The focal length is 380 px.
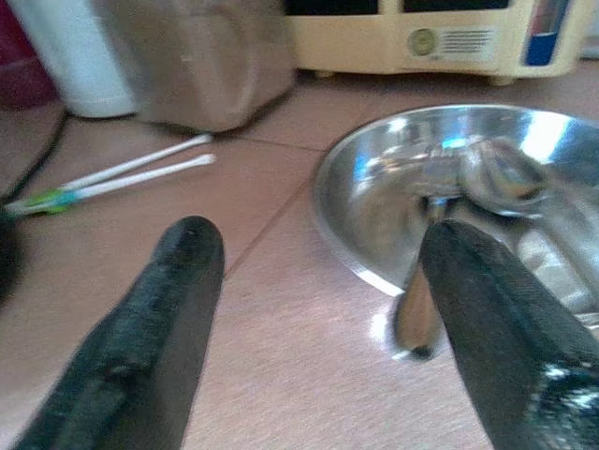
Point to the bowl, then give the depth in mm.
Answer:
[375,216], 215 mm

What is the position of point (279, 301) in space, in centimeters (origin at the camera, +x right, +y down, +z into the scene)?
(-1.1, 3.7, 18.1)

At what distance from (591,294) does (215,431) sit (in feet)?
0.54

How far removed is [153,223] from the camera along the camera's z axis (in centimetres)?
23.9

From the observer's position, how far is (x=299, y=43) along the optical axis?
13.03 inches

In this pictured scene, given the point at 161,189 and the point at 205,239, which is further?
the point at 161,189

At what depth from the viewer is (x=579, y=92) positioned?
0.949 ft

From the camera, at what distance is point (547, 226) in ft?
0.62

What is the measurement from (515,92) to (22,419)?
37.4 cm

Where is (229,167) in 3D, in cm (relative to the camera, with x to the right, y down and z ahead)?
(-5.3, -4.2, 27.6)

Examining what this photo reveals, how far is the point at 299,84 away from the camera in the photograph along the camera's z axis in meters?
0.36

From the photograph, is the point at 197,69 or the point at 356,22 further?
the point at 356,22

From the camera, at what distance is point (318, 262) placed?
0.642 feet

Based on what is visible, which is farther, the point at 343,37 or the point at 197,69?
the point at 343,37

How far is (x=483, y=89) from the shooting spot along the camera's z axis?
1.013ft

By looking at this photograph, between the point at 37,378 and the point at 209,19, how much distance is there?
0.745ft

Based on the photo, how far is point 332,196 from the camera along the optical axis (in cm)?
20.0
